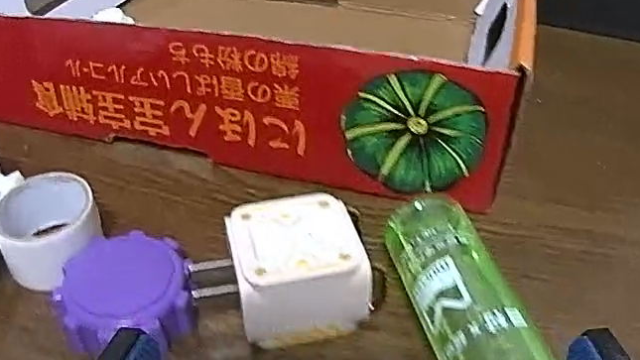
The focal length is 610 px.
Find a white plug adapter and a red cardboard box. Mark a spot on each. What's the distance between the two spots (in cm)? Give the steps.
White plug adapter: pixel (296, 270), depth: about 18.5 cm
Red cardboard box: pixel (226, 100), depth: about 25.5 cm
Gap in the image plane: about 7.1 cm
Depth gap = 25.5 - 18.5 = 7.0 cm
Total distance = sqrt(gap in the image plane^2 + depth gap^2) = sqrt(7.1^2 + 7.0^2) = 10.0 cm
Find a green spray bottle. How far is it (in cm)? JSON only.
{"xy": [467, 307], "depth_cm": 17.8}
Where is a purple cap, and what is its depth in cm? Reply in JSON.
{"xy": [121, 289], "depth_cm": 19.3}
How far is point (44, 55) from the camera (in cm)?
26.5
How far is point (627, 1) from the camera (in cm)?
42.5
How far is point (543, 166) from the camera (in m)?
0.294
